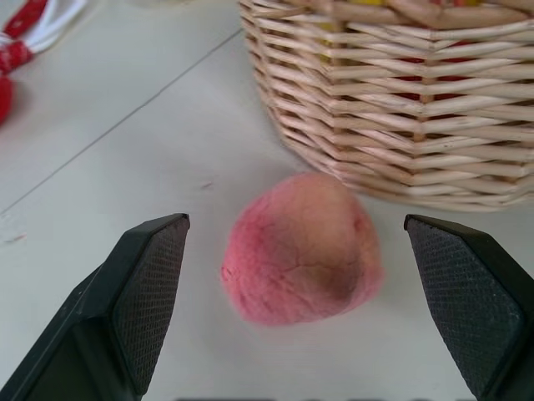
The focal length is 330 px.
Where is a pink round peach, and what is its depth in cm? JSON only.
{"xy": [303, 248], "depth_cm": 11.5}
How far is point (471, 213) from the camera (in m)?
0.156
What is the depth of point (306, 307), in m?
0.110
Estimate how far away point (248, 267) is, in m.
0.119
